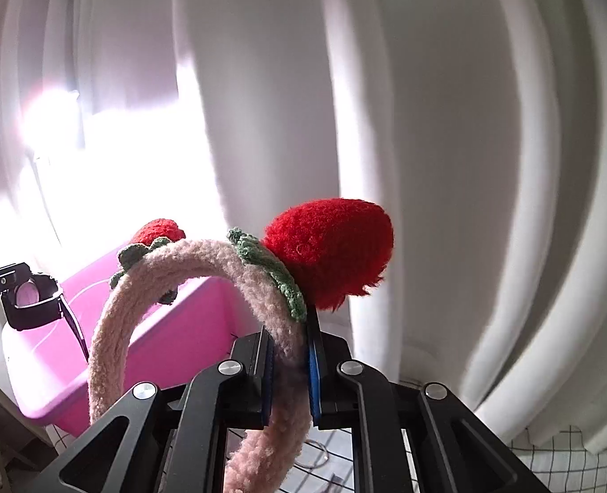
Report the depth value at the spot at x=287, y=360. I need it in cm.
9.2

Check whether the spot at x=162, y=398 lies at a greater depth than the bin near x=181, y=340. Return a boolean.
False

Compare the depth of the spot at x=271, y=368 and the spot at x=377, y=342; which is closer to the camera?
spot at x=271, y=368

Does the spot at x=161, y=212 appear closer to the camera than the spot at x=304, y=342 in this picture? Return a boolean.
False

Give me the depth of the spot at x=504, y=208. I need it in cm.
19.7

How far apart, point to point, are the spot at x=504, y=208 and the spot at x=304, y=342, in cm?
21.9

